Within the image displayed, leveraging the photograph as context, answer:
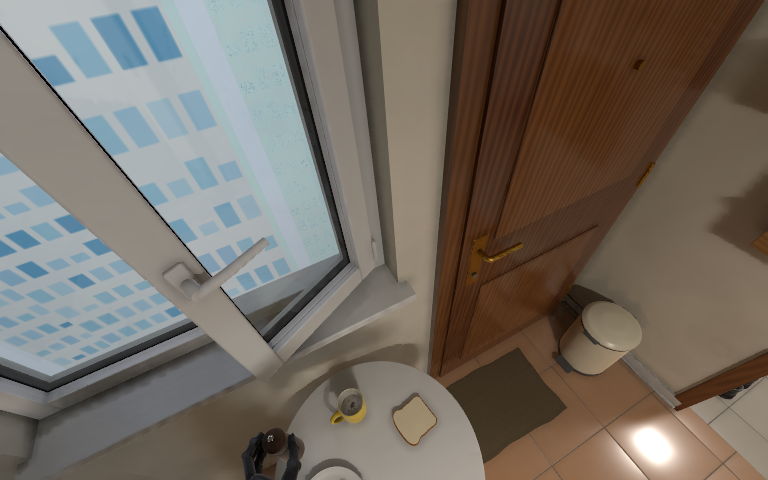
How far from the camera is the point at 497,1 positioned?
1.560ft

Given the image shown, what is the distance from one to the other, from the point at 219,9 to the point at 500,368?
81.403 feet

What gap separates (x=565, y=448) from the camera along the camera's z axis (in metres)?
1.499

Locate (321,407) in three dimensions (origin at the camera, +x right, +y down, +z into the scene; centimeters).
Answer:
(-20.2, 54.1, 102.8)

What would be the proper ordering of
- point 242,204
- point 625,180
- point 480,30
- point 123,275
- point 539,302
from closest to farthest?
point 480,30 < point 625,180 < point 539,302 < point 242,204 < point 123,275

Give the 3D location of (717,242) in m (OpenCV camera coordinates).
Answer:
(1.204, 0.009, 1.150)

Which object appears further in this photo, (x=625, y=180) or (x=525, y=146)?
(x=625, y=180)

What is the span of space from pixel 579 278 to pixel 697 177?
2.663 feet

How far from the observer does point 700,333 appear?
132.8cm

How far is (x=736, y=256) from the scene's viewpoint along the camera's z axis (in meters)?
1.116

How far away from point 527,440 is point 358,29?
71.13 inches

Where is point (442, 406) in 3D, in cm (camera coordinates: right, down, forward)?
(18.4, 52.5, 100.4)

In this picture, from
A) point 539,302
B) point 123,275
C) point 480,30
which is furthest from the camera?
point 123,275

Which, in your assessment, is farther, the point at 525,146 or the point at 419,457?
the point at 419,457

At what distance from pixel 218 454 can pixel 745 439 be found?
230.1cm

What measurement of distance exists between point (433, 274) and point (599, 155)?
57.6cm

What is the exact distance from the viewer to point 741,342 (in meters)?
1.205

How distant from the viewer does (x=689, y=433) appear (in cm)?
150.2

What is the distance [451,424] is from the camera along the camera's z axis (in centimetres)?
97.0

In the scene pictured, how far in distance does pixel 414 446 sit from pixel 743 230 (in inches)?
51.02

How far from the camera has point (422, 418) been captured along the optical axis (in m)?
0.975

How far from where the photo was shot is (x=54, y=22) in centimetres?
984.3

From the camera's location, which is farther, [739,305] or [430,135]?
[739,305]
